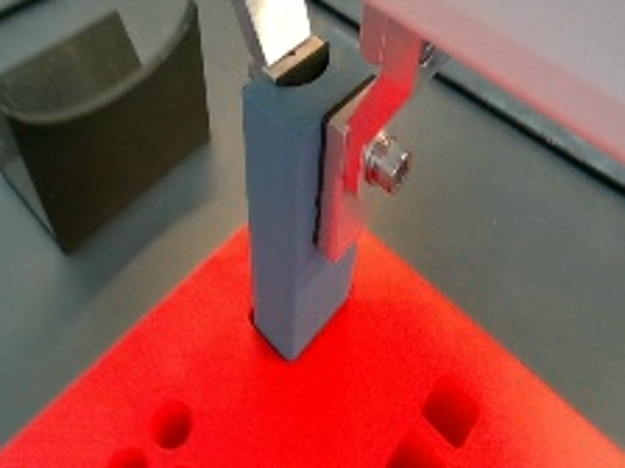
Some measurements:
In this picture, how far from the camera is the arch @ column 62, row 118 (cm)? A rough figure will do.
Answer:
23 cm
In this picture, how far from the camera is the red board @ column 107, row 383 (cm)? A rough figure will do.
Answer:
17 cm
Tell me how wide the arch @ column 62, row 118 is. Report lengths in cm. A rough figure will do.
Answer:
14 cm
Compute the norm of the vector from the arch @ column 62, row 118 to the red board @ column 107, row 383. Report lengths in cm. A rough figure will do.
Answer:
12 cm
